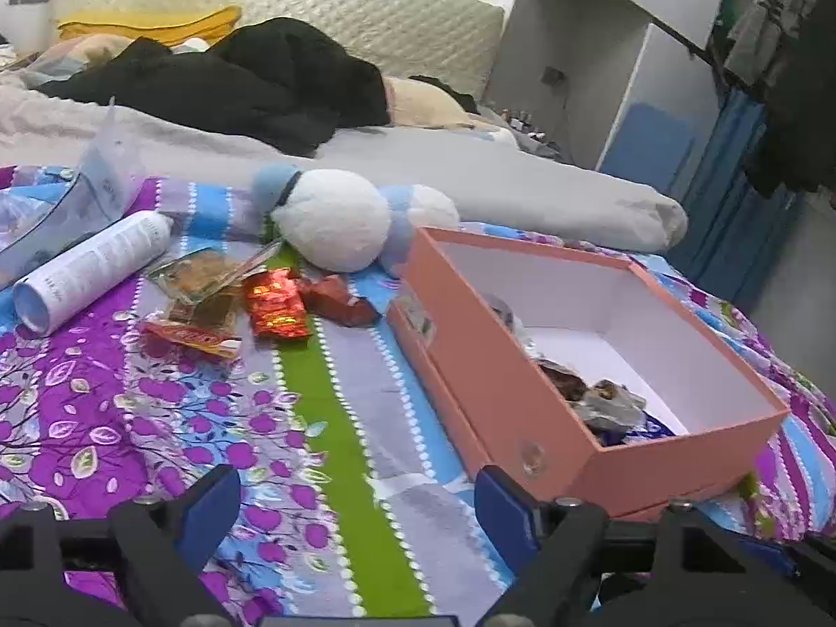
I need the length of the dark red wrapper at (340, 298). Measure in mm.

94 millimetres.

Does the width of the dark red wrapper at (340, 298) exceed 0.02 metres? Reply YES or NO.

YES.

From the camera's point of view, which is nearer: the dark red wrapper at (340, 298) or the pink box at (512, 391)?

The pink box.

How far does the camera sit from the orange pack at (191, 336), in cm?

45 centimetres.

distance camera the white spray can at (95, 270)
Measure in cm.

44 centimetres.

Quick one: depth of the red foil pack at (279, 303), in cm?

51 centimetres.

